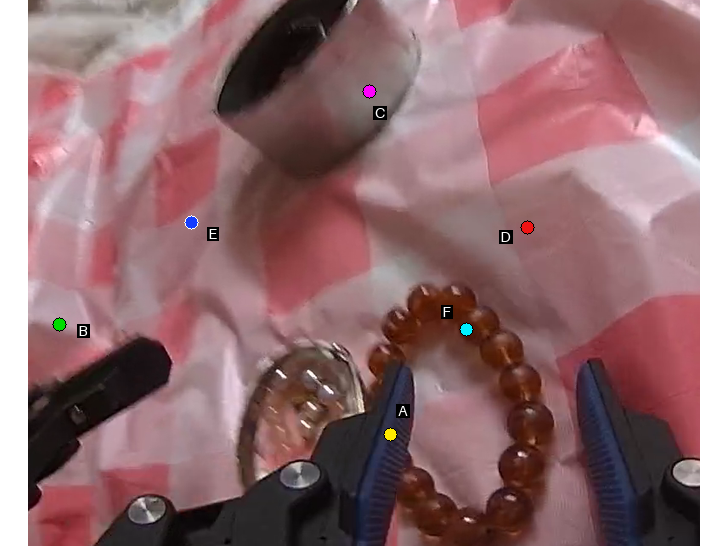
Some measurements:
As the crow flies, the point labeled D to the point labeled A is 3.1 inches.
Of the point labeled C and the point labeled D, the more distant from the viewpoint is the point labeled C.
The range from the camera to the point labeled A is 3.9 inches.
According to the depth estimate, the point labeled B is 13.8 inches from the camera.
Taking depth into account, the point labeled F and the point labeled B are 13.3 inches apart.
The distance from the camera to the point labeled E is 12.3 inches.
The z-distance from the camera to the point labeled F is 5.7 inches.
